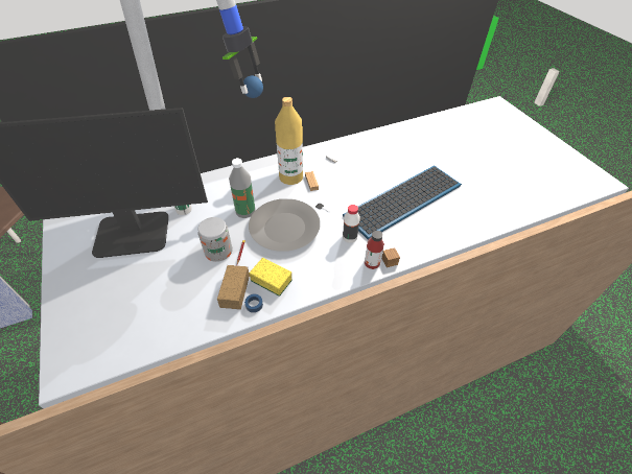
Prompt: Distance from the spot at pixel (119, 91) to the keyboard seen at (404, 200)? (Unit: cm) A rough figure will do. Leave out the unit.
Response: 104

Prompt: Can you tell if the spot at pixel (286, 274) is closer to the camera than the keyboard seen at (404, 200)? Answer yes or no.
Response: Yes

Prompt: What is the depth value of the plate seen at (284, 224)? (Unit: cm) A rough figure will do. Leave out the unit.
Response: 131

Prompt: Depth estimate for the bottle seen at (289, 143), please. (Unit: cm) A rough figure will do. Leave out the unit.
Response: 131

